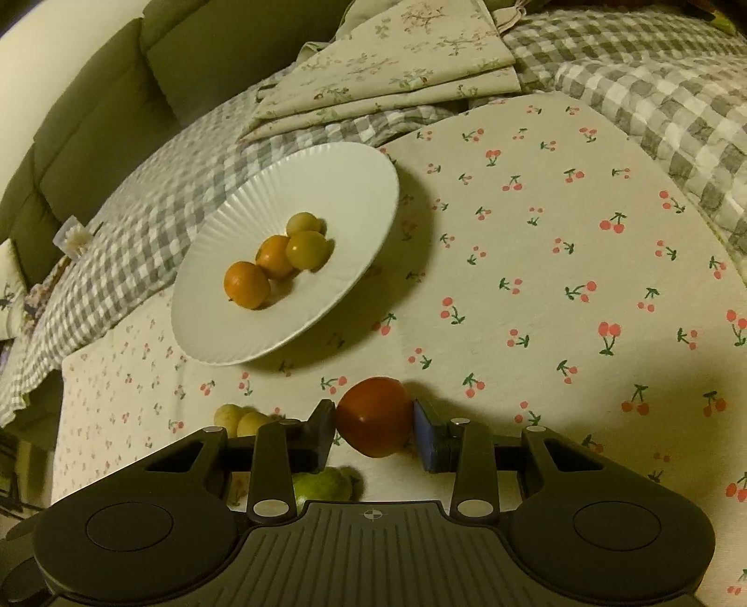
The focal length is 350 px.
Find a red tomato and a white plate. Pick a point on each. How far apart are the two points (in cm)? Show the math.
Red tomato: at (374, 412), depth ≈ 13.1 cm
White plate: at (348, 184), depth ≈ 26.1 cm
Offset in the image plane ≈ 14.5 cm
Depth offset = 26.1 - 13.1 = 13.0 cm
Straight-line distance = √(offset in the image plane² + depth offset²) = √(14.5² + 13.0²) = 19.5 cm
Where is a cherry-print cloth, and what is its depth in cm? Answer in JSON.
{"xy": [546, 281], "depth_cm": 17.5}
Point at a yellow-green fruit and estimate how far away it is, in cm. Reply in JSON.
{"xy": [227, 416], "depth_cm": 20.8}
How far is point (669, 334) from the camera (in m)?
0.125
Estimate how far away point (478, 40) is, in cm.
25.3
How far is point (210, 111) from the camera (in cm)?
60.8
